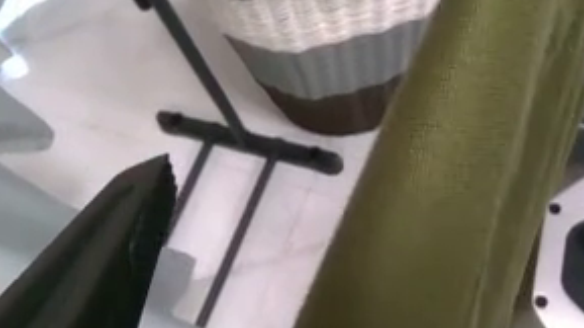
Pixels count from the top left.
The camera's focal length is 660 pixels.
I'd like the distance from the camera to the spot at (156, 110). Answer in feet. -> 4.8ft
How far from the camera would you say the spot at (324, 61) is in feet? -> 3.5ft
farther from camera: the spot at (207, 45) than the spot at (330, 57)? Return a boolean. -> True
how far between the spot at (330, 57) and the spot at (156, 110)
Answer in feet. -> 1.7ft
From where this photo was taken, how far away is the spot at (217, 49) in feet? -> 4.9ft
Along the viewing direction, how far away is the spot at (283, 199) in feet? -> 4.3ft
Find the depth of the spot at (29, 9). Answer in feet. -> 5.4ft
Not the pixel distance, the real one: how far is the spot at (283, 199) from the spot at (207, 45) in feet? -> 1.4ft
